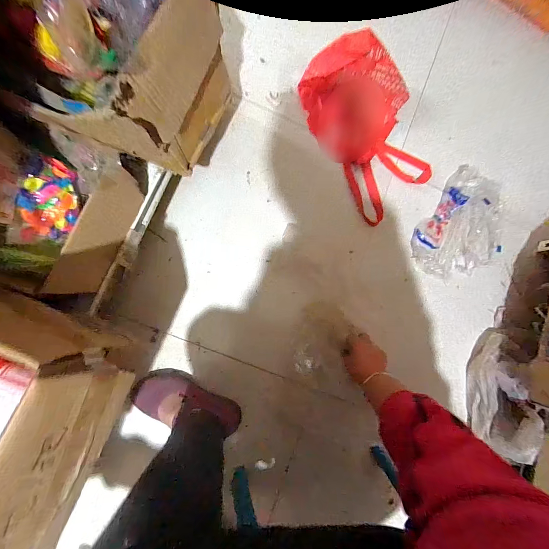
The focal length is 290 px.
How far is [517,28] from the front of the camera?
2.847 ft

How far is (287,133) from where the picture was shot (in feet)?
2.305

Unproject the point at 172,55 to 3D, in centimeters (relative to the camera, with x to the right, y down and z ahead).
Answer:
(-13.3, -28.4, 37.0)

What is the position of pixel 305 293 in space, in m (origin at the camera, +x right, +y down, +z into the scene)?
(0.076, 0.045, 0.697)

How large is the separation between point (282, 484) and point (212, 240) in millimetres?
576

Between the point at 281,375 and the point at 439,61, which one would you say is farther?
the point at 439,61

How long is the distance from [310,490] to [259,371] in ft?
0.910

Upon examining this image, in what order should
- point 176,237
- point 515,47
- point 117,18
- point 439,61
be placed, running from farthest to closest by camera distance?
point 439,61 → point 515,47 → point 176,237 → point 117,18

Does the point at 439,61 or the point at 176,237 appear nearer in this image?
the point at 176,237

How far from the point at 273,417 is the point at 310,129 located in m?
0.703

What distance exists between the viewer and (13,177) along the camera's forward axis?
35.4 cm

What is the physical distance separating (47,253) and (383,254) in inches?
26.75

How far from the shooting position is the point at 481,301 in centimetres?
75.1

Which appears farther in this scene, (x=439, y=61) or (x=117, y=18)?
(x=439, y=61)

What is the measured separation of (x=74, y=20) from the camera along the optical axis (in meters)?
0.289

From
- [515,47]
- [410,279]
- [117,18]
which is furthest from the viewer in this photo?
[515,47]

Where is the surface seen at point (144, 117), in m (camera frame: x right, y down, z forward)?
(-0.170, -0.204, 0.372)

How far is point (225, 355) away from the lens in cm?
66.8

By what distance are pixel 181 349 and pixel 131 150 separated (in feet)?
1.400

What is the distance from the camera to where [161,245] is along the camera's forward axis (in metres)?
0.661

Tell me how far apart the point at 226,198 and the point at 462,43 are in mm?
1012

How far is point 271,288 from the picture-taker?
690mm

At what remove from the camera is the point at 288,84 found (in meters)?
0.714
